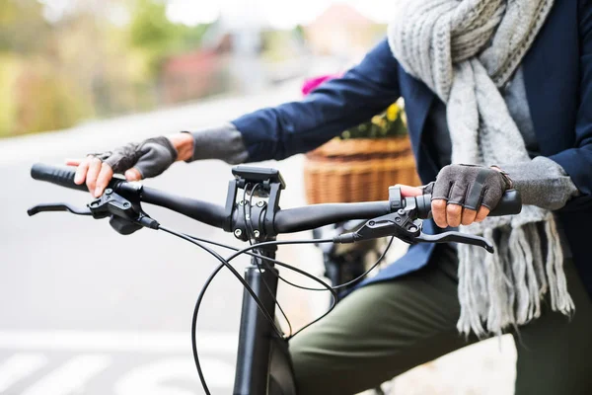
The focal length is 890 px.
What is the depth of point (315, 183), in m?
1.925
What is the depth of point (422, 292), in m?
1.418
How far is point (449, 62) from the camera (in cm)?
133.4
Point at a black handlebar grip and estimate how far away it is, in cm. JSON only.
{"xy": [499, 210], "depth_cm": 105.1}
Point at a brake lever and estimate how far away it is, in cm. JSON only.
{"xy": [108, 208], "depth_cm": 112.3}
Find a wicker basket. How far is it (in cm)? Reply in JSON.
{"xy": [358, 169], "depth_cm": 188.6}
